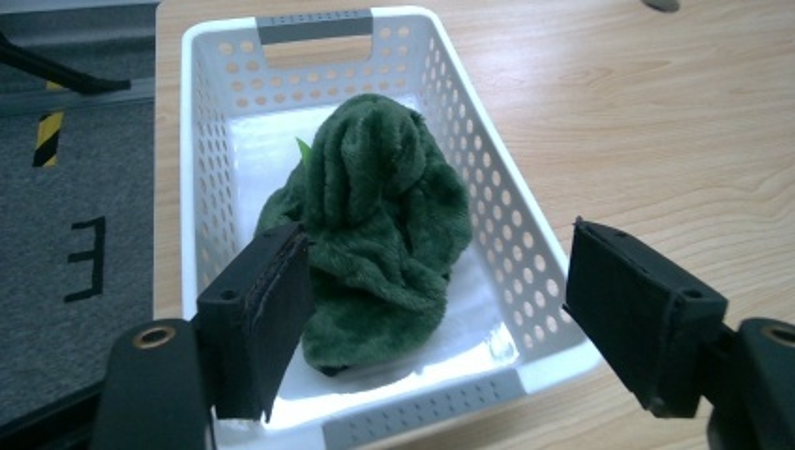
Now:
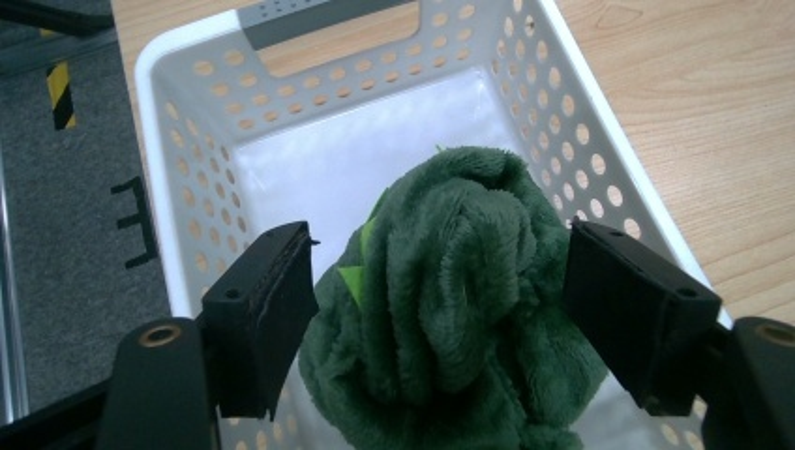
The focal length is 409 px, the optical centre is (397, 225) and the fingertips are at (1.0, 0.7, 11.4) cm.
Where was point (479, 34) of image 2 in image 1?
[410, 69]
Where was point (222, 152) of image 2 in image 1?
[221, 122]
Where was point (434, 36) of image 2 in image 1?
[380, 64]
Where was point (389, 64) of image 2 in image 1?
[348, 78]
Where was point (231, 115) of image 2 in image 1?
[234, 91]
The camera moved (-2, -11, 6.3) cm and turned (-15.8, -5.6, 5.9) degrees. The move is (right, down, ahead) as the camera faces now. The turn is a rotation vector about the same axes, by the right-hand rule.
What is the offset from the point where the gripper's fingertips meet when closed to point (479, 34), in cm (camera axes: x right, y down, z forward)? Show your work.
Match in image 1: (410, 69)
Lens distortion: small
With the camera's turn undone = (410, 69) rotated by (15.8, 5.6, -5.9) degrees = (430, -84)
Disparity in y = -84 - 34 = -118 px
Pixels from centre = -84 - 225 = -309 px
Depth = (focal length * move down - pixels from centre * move ahead) / disparity = (409 * (-11) - (-309) * 6.3) / (-118) = (-4499 - (-1946.7)) / (-118) = -2552.3 / (-118) = 21.6 cm
Right of the camera = (x - centre x) * depth / focal length = (479 - 397) * 21.6 / 409 = 4.3 cm
Down from the camera = (y - centre y) * depth / focal length = (34 - 225) * 21.6 / 409 = -10.1 cm
From the fingertips = (right, down, depth) - fingertips = (4.3, -10.1, 21.6) - (1.0, 0.7, 11.4) = (3.3, -10.8, 10.2) cm
If I closed now, would that point be between the fingertips? no
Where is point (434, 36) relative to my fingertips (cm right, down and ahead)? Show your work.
Match in image 1: (380, 64)
Lens distortion: small
With the camera's turn undone = (380, 64) rotated by (15.8, 5.6, -5.9) degrees = (395, -85)
Disparity in y = -85 - 36 = -121 px
Pixels from centre = -85 - 225 = -310 px
Depth = (focal length * move down - pixels from centre * move ahead) / disparity = (409 * (-11) - (-310) * 6.3) / (-121) = (-4499 - (-1953)) / (-121) = -2546 / (-121) = 21.0 cm
Right of the camera = (x - centre x) * depth / focal length = (434 - 397) * 21.0 / 409 = 1.9 cm
Down from the camera = (y - centre y) * depth / focal length = (36 - 225) * 21.0 / 409 = -9.7 cm
From the fingertips = (right, down, depth) - fingertips = (1.9, -9.7, 21.0) - (1.0, 0.7, 11.4) = (0.9, -10.4, 9.6) cm
If I closed now, would that point be between the fingertips? no
